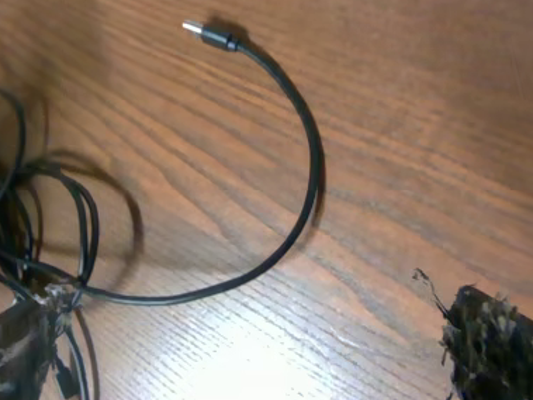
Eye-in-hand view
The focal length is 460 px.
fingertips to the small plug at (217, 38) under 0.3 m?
yes
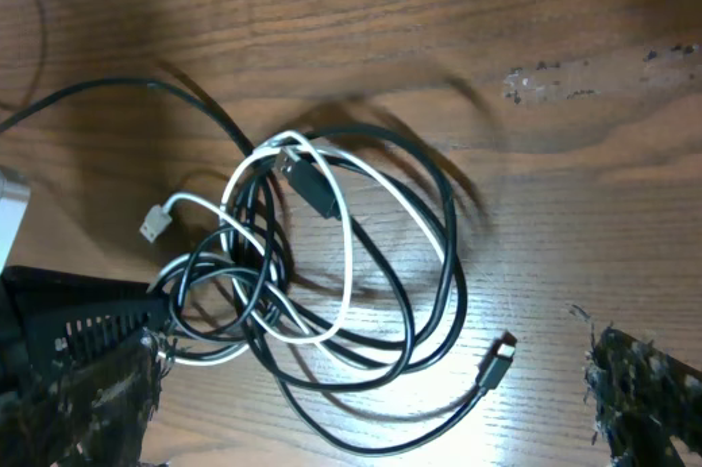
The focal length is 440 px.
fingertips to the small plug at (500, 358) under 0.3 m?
yes
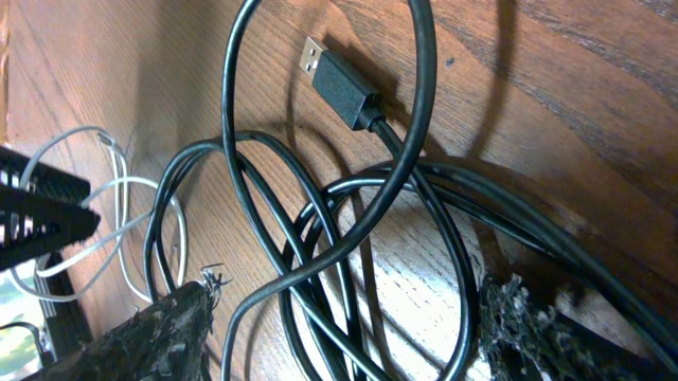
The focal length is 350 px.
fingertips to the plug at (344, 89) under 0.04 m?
no
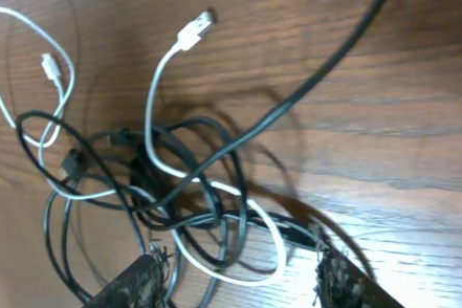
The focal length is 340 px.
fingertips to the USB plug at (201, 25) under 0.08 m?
no
